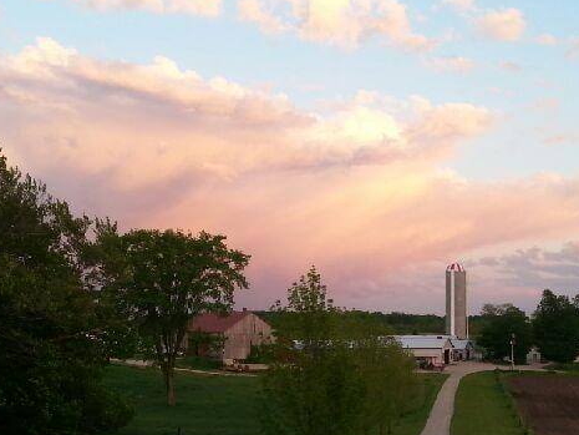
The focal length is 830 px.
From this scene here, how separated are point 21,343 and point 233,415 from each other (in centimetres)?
3036

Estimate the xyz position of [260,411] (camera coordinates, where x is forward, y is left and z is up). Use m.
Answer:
(31.23, 1.08, -7.36)

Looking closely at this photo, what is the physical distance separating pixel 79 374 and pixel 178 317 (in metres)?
31.1

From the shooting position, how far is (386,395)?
4433cm

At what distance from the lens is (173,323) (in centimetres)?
5985

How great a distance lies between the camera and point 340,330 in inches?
1241

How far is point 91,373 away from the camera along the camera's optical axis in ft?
95.9

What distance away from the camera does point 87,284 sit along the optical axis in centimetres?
3161

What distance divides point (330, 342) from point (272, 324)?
399 centimetres

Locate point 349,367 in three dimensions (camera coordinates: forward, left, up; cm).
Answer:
(3026, -220, -551)

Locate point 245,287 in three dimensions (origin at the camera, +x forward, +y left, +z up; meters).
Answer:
(62.80, 3.21, -5.30)

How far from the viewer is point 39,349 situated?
26871mm

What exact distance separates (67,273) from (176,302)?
2996cm

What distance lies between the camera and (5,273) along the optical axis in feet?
86.4

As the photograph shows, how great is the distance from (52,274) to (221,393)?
40.4 metres

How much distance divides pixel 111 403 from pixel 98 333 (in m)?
2.55

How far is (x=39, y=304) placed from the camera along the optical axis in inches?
1060

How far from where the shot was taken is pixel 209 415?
54887 mm
